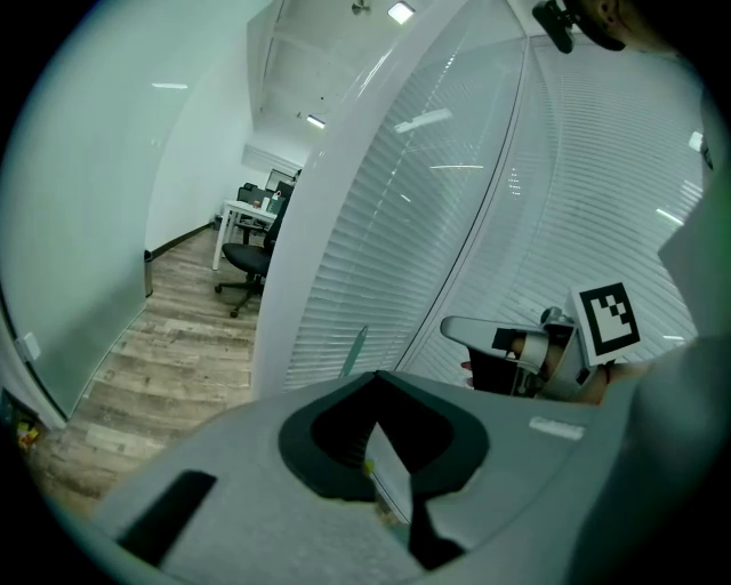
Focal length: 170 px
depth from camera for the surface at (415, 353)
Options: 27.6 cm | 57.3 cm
57.3 cm
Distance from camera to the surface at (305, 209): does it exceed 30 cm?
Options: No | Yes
No
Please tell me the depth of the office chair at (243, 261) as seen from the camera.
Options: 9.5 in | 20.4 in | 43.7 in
43.7 in
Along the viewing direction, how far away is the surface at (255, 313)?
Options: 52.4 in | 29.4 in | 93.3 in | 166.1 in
52.4 in
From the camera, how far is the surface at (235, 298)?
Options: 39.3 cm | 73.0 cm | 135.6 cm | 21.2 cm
135.6 cm
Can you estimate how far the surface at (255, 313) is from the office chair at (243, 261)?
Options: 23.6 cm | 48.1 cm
48.1 cm
